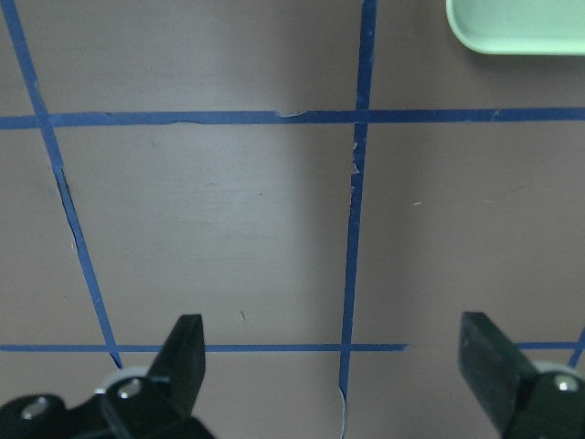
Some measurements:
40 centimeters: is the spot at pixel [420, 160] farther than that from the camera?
No
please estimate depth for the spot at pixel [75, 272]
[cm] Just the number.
38.7
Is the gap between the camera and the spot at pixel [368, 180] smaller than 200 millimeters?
No
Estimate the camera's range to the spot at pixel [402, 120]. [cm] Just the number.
31.9
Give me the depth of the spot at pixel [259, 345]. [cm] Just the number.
43.1
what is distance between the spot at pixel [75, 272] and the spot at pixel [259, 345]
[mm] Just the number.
186
